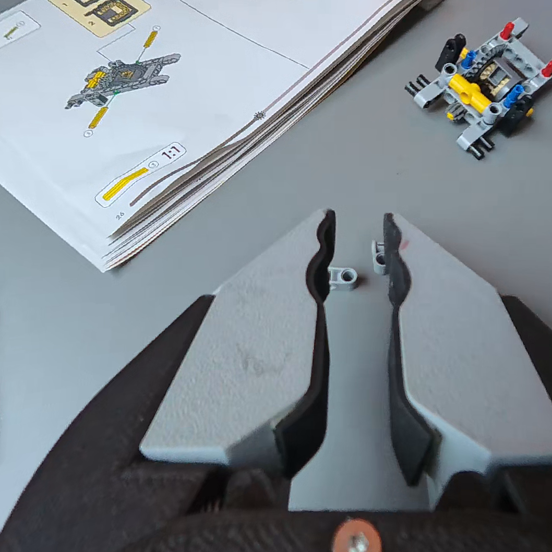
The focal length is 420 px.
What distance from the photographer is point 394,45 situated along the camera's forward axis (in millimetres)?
246

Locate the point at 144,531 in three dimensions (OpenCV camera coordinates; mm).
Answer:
(-15, 33, 61)

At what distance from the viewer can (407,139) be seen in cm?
21.3

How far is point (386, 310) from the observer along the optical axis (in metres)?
0.174

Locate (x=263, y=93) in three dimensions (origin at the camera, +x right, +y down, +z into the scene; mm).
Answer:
(-3, -99, 229)

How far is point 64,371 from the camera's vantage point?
0.186m

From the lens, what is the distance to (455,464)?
0.064m

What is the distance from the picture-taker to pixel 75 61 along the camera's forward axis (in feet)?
0.875

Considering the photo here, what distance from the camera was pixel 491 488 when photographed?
0.059m

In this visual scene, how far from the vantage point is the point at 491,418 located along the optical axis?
6.4 cm

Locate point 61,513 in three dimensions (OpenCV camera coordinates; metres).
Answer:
(-0.027, 0.032, 0.065)

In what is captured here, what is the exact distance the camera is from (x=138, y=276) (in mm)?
200
